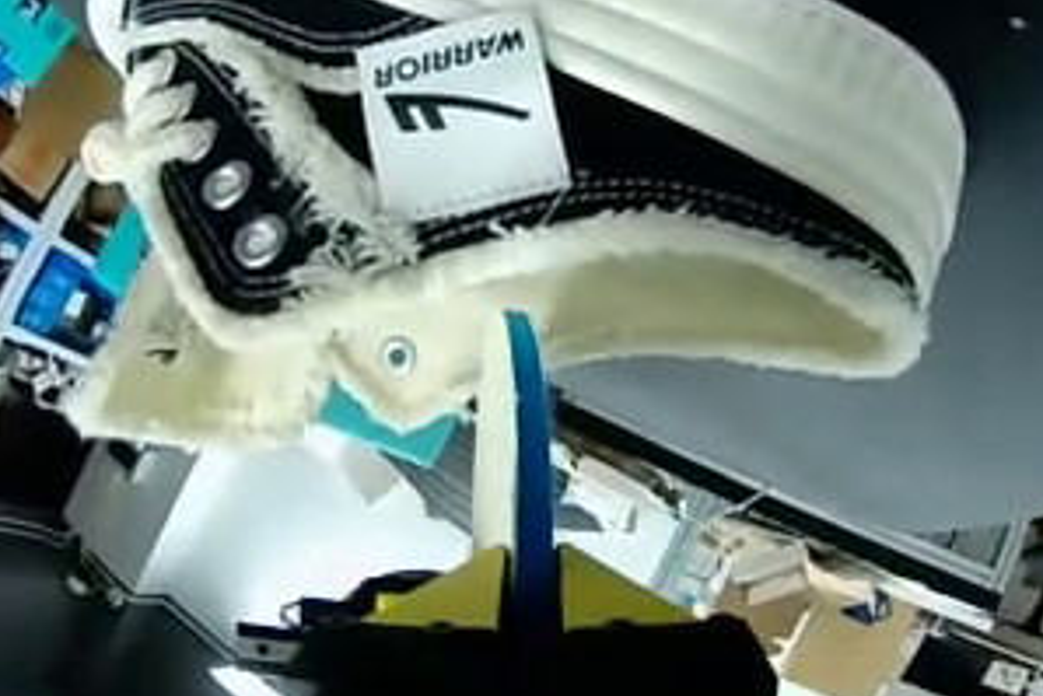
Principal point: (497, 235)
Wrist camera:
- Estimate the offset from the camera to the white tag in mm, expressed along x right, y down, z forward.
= (-10, -24, 122)
